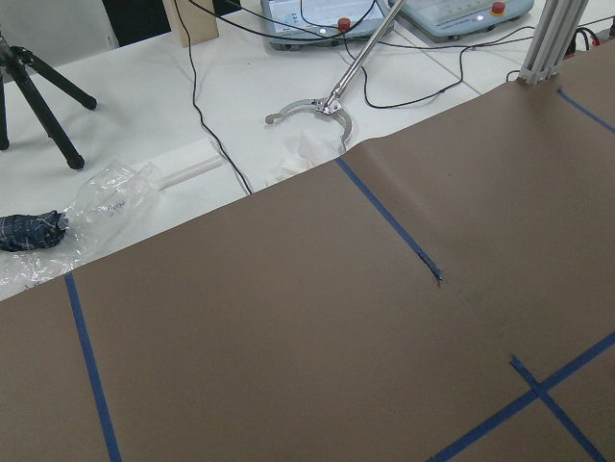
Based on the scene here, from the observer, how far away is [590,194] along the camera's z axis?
0.612 metres

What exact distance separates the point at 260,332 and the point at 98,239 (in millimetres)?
361

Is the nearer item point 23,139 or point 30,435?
point 30,435

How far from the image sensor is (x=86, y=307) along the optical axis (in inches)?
21.18

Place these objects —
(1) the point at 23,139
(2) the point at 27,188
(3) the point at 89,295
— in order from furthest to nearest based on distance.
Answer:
(1) the point at 23,139 > (2) the point at 27,188 > (3) the point at 89,295

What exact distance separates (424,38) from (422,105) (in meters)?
0.244

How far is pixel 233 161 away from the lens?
0.828 meters

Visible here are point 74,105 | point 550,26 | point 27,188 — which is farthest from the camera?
point 74,105

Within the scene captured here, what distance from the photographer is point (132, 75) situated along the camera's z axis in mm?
1004

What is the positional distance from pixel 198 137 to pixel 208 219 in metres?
0.320

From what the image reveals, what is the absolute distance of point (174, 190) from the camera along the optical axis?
789 millimetres

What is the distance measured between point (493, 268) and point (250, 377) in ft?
1.042

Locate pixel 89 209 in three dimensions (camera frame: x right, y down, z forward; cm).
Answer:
(-35.7, -4.0, 73.2)

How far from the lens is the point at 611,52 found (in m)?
0.812

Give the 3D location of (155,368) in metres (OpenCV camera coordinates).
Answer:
(-0.167, 0.147, 0.489)

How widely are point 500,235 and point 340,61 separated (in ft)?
1.991

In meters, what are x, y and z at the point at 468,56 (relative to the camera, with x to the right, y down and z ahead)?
(0.359, -0.396, 0.998)

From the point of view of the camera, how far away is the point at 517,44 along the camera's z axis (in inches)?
40.11

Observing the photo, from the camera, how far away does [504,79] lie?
0.943 m

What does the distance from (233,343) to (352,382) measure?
5.42 inches

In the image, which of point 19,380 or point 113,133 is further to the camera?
point 113,133

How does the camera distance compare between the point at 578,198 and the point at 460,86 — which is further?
the point at 460,86

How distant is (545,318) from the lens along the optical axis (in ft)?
1.661
